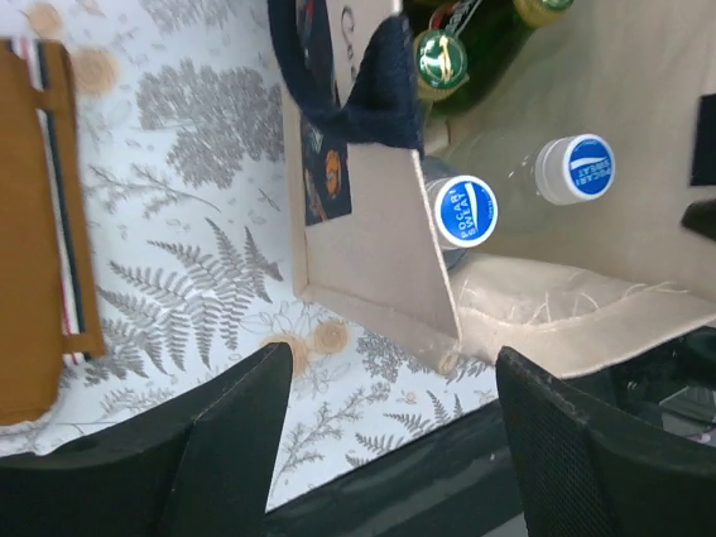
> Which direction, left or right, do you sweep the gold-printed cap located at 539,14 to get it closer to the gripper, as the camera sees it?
Left
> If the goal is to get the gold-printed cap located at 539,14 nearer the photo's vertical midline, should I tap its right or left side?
Right
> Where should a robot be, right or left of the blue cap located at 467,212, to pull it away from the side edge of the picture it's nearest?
Left
